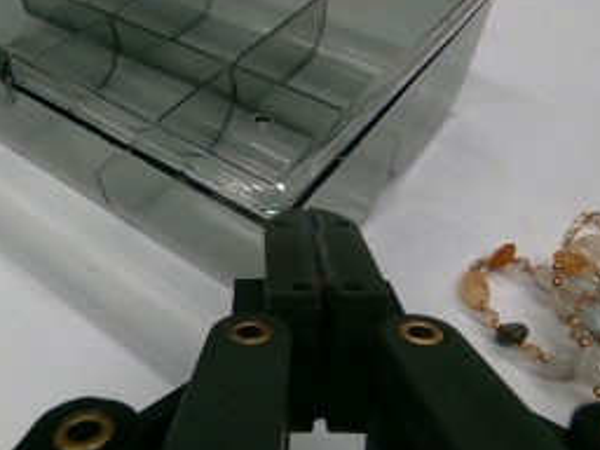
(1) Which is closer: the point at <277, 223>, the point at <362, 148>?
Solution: the point at <277, 223>
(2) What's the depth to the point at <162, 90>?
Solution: around 19.8 cm
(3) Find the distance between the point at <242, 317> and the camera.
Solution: around 7.0 cm
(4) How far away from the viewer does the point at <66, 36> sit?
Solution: around 20.9 cm
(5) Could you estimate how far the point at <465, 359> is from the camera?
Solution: around 6.4 cm
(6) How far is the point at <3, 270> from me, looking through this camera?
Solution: around 14.4 cm
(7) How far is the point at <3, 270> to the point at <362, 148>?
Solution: around 10.9 cm
